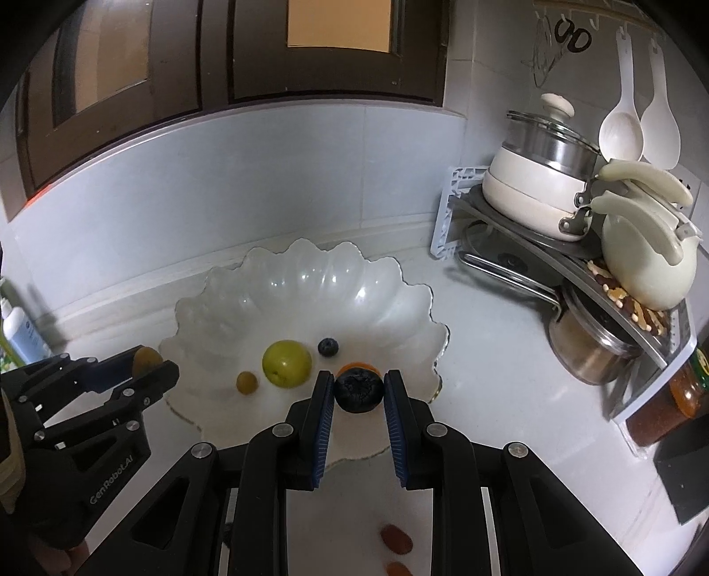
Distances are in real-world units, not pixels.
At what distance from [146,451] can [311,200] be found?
35.8 cm

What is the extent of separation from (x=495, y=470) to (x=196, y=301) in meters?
0.318

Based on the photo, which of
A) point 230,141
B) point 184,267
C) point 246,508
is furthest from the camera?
point 184,267

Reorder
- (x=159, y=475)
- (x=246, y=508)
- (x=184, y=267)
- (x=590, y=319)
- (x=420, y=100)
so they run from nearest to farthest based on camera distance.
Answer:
(x=246, y=508)
(x=159, y=475)
(x=590, y=319)
(x=184, y=267)
(x=420, y=100)

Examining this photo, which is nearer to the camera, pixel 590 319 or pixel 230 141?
pixel 590 319

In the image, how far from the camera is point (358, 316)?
13.04 inches

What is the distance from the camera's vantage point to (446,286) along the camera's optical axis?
40.9 cm

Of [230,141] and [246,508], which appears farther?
[230,141]

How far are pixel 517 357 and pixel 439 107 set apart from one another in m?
0.430

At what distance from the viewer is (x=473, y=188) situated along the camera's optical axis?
1.218 feet

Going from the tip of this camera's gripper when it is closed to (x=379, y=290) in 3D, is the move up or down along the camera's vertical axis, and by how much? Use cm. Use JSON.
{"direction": "up", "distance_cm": 5.2}

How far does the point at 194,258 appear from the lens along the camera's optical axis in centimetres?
34.1

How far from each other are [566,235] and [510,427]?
0.792 feet

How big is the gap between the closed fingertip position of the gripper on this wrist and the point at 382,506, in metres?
0.151

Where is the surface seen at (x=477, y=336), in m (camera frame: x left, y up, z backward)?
(-0.156, -0.043, -0.335)

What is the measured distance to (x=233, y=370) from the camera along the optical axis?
0.270 meters

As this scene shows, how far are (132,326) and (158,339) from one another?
2.94 inches

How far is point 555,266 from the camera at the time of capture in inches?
9.98

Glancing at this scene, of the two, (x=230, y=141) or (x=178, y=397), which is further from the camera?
(x=230, y=141)

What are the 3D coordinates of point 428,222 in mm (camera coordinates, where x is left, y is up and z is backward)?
(-127, 147, -471)

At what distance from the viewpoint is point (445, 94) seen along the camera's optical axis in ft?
1.214

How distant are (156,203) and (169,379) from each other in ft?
0.858

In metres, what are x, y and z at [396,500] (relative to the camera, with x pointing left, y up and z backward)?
(-0.033, -0.171, -0.191)

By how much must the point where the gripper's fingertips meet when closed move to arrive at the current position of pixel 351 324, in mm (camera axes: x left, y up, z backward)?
(10, 11, -197)

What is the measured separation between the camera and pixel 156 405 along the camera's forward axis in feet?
0.770

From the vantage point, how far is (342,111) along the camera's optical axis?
0.961 feet

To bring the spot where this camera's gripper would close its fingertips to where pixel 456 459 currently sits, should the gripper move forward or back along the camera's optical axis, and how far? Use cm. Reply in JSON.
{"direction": "back", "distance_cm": 7.0}
